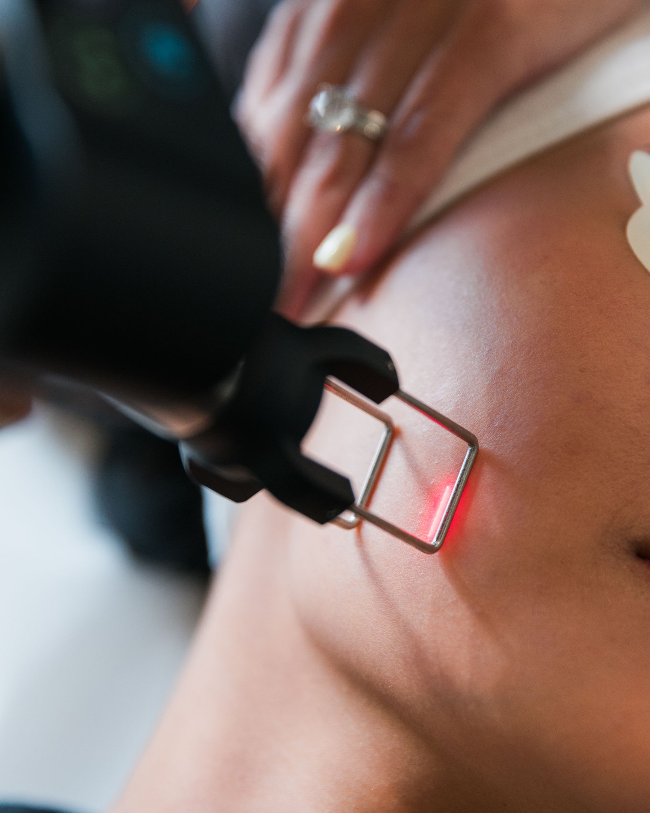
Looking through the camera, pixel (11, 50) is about 18.0 cm away.
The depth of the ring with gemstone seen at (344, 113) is 31.3 cm.
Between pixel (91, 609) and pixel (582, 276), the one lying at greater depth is pixel (91, 609).
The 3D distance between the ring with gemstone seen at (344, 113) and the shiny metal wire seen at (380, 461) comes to 11.0 cm.
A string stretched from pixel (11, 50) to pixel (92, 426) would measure 29.9 cm.
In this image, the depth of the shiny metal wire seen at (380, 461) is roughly 25.5 cm.
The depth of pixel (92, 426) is 46.9 cm.
